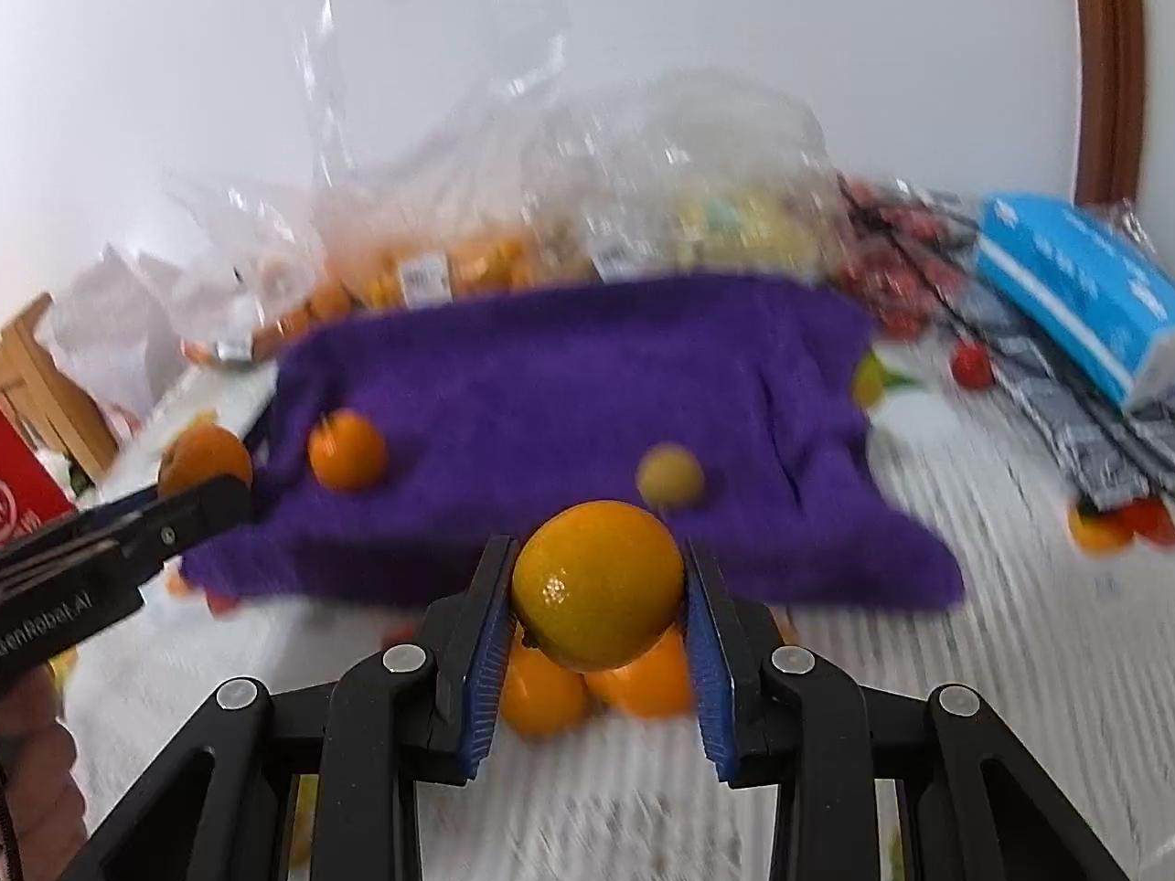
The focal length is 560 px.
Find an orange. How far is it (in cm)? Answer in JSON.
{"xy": [600, 573], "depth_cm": 9.8}
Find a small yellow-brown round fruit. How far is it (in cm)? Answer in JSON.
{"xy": [671, 479], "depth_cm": 23.4}
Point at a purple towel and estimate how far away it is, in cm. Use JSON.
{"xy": [514, 408], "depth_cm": 32.3}
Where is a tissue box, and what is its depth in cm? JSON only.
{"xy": [1057, 264], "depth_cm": 23.8}
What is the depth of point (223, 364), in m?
0.439
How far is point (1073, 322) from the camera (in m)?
0.234
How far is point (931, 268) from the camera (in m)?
0.310
